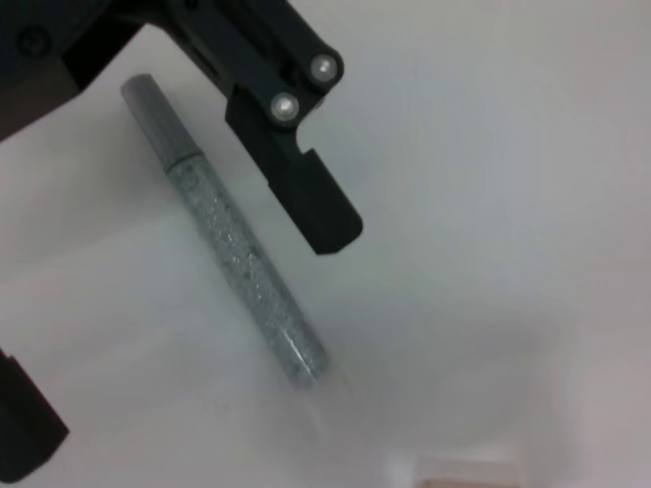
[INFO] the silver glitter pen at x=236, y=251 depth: 19.1 centimeters
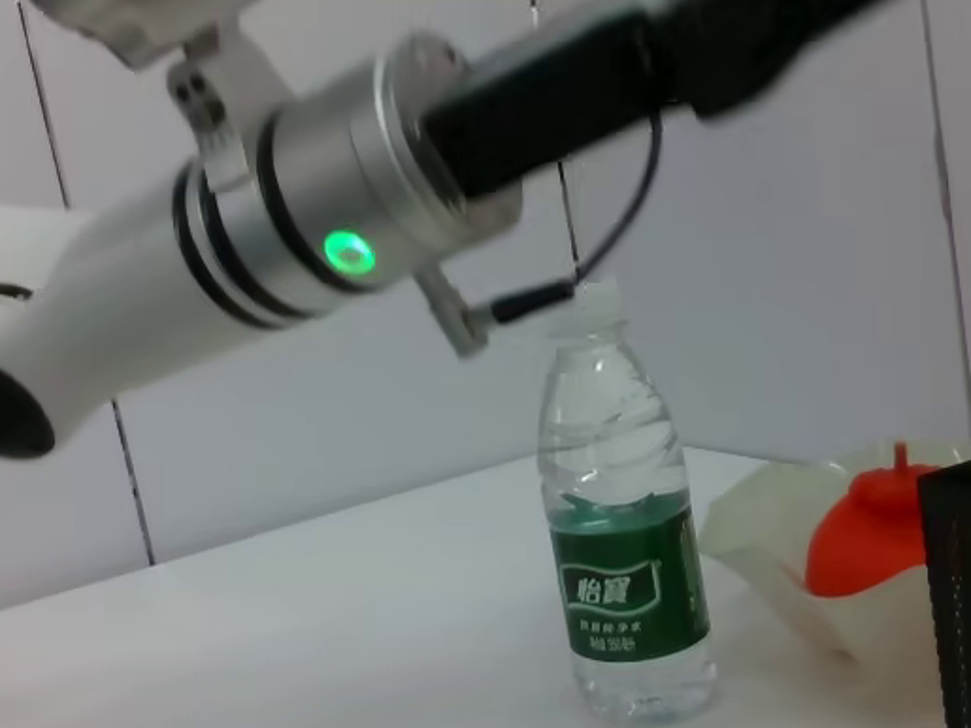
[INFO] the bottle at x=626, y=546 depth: 44.2 centimeters
